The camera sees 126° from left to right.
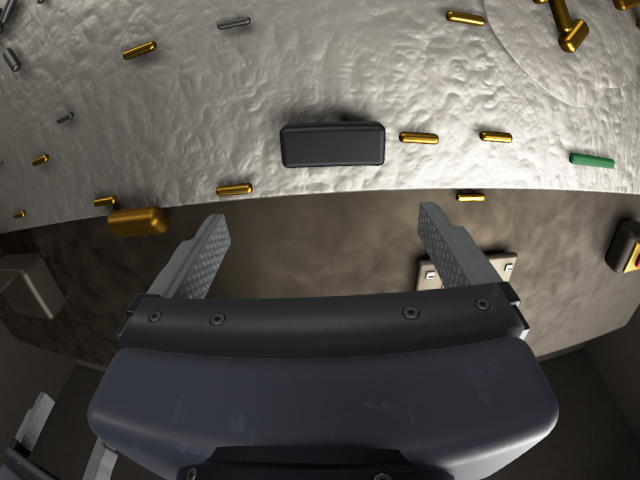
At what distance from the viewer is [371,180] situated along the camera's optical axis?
366 mm

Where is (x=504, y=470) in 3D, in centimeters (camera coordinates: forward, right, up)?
(124.7, 125.0, -156.1)

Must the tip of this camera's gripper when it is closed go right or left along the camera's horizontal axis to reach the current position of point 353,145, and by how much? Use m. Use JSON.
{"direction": "right", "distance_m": 0.036}

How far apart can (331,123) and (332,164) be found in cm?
4.7

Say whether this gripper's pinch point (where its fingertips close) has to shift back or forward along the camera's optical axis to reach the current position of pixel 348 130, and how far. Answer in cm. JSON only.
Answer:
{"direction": "forward", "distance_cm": 13.7}

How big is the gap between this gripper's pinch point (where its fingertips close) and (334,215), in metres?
0.25

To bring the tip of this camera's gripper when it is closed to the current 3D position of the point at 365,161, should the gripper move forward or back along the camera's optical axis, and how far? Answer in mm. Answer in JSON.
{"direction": "forward", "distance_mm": 154}

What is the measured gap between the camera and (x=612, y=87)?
247 millimetres

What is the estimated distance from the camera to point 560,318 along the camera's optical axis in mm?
545

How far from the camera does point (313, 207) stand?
404 millimetres

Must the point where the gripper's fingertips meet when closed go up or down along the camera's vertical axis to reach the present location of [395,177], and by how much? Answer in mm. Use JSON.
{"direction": "up", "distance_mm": 71}

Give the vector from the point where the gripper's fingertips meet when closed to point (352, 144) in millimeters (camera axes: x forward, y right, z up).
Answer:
(144, 35, 95)

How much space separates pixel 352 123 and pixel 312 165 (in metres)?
0.07

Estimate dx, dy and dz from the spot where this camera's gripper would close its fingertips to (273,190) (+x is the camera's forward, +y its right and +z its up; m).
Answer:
(0.212, -0.062, 0.055)

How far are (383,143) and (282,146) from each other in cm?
11.3

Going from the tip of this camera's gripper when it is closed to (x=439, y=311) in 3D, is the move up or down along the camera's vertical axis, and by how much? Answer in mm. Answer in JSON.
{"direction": "down", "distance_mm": 28}

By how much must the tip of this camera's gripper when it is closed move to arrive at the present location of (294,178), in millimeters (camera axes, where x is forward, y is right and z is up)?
(203, -34, 69)

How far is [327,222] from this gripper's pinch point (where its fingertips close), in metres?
0.25

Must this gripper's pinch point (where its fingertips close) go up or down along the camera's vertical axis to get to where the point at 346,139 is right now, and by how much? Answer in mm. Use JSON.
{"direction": "up", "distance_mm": 100}

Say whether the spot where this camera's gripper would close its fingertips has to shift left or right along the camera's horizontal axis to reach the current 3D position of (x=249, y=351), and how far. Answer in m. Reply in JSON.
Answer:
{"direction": "left", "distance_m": 0.017}
